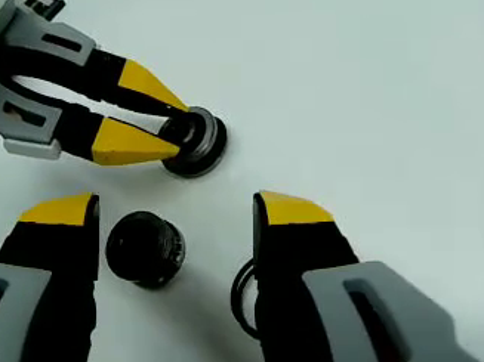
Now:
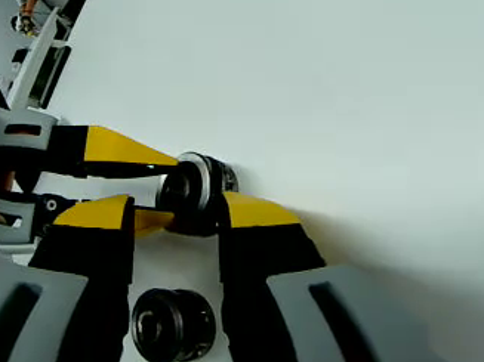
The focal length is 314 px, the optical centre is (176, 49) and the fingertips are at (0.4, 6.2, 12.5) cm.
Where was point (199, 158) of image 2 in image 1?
[207, 115]
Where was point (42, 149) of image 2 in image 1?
[78, 65]
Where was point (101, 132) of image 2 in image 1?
[136, 66]
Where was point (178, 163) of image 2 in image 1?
[189, 112]
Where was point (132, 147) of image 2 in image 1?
[158, 86]
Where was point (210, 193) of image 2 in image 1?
[211, 145]
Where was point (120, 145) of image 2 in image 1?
[149, 82]
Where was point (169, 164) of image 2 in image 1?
[182, 110]
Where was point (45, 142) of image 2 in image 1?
[83, 59]
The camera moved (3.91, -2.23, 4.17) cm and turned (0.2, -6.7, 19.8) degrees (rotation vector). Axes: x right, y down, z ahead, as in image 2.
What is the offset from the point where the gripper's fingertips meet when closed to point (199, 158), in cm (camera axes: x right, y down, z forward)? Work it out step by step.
In image 1: (207, 115)
Lens distortion: small
With the camera's turn undone = (207, 115) rotated by (-0.2, 6.7, -19.8) degrees = (265, 97)
Disparity in x = 265 - 199 = 66 px
Pixels from centre = 265 - 176 = 89 px
Depth = (focal length * move right - pixels from centre * move ahead) / disparity = (314 * 3.91 - 89 * 4.17) / 66 = (1227.74 - 371.13) / 66 = 856.61 / 66 = 13.0 cm
Right of the camera: about 1.0 cm
Down from the camera: about 4.8 cm
From the fingertips = (right, down, depth) - fingertips = (1.0, 4.8, 13.0) - (0.4, 6.2, 12.5) = (0.6, -1.4, 0.5) cm
Is that point where the fingertips would close? maybe
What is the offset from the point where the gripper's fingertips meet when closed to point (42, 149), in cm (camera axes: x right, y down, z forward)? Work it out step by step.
In image 1: (78, 65)
Lens distortion: too large to triangulate
Depth: about 14.4 cm
Right of the camera: about -6.8 cm
Down from the camera: about 5.2 cm
From the fingertips = (right, down, depth) - fingertips = (-6.8, 5.2, 14.4) - (0.4, 6.2, 12.5) = (-7.2, -1.0, 1.9) cm
Is that point where the fingertips would close? no
